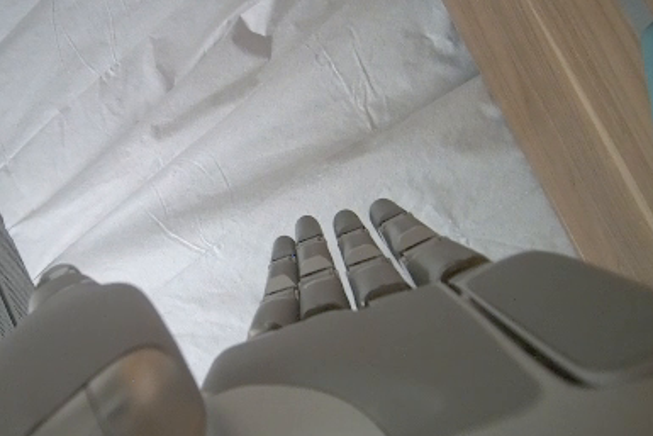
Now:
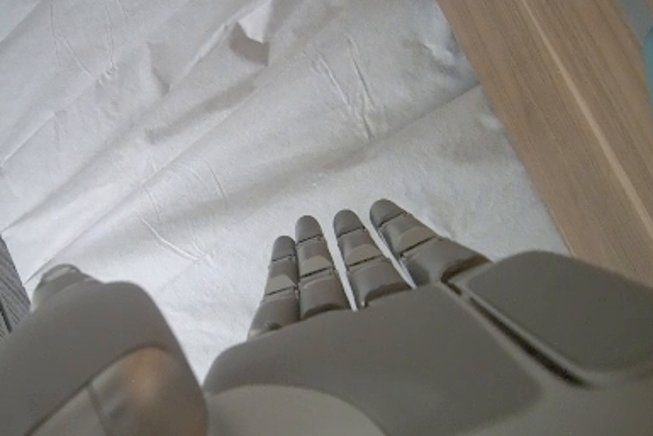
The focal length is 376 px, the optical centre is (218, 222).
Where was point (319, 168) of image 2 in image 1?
[324, 160]
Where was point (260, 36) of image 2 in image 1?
[262, 30]
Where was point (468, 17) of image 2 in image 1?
[469, 9]
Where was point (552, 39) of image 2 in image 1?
[552, 31]
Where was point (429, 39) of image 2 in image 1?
[430, 30]
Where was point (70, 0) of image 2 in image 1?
out of view
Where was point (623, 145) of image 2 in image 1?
[620, 132]
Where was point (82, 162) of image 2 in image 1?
[87, 158]
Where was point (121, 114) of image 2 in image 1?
[125, 110]
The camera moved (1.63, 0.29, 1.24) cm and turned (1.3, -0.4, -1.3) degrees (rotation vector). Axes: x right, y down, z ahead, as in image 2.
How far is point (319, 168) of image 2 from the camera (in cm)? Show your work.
Same point in image 1: (324, 160)
Lens distortion: small
With the camera's turn undone = (324, 160) rotated by (-1.3, 0.4, 1.3) degrees = (328, 171)
Shift in x = 328 − 319 = 9 px, too small to triangulate
Depth ≈ 58.0 cm
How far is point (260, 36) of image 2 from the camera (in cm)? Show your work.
Same point in image 1: (262, 30)
Lens distortion: small, but non-square pixels can throw off triangulation
Depth ≈ 60.3 cm
